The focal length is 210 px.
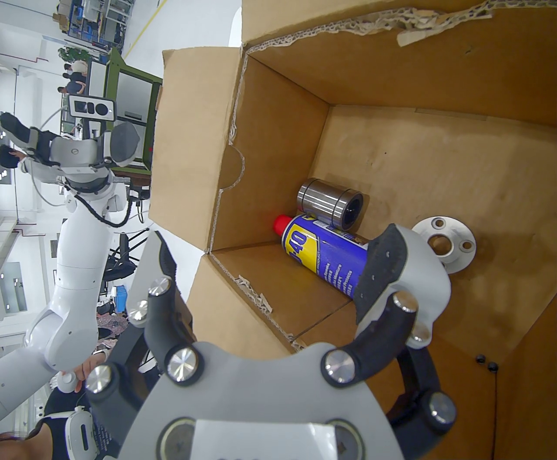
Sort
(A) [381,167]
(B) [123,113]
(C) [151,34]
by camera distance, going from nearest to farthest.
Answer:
(A) [381,167] → (B) [123,113] → (C) [151,34]

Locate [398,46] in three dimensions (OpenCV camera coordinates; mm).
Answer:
(81, -112, 120)

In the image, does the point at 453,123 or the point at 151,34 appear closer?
the point at 453,123

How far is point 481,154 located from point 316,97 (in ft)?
0.64

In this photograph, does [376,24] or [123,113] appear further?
[123,113]

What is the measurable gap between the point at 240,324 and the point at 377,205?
21.3 centimetres

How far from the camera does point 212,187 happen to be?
235 mm

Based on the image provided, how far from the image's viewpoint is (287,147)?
27.4 cm

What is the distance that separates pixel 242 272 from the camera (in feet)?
0.81

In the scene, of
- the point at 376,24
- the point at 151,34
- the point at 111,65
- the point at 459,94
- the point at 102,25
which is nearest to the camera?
the point at 376,24

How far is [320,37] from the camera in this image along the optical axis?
5.42 inches

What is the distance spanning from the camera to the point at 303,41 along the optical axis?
149 millimetres

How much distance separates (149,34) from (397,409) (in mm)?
4876

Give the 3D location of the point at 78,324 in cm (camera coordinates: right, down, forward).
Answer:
(-36.9, 19.2, 38.1)

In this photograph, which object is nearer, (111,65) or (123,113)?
(111,65)

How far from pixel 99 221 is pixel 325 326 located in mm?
407

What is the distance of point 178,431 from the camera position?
4.5 centimetres

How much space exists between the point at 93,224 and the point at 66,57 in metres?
6.50

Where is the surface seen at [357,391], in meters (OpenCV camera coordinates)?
(0.022, 0.042, 0.050)

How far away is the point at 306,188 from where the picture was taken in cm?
27.0

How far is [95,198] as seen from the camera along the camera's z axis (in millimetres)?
350

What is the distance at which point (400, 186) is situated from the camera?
0.775ft

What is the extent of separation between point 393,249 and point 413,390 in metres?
0.05
